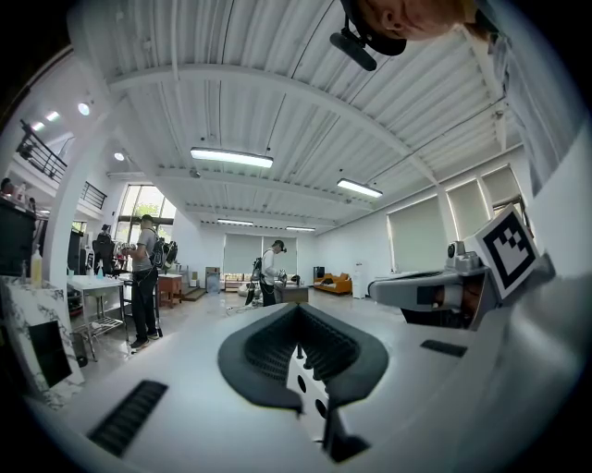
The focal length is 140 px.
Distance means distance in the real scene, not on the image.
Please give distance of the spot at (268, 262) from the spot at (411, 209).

About 3876 millimeters.

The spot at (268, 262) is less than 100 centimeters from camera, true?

No.

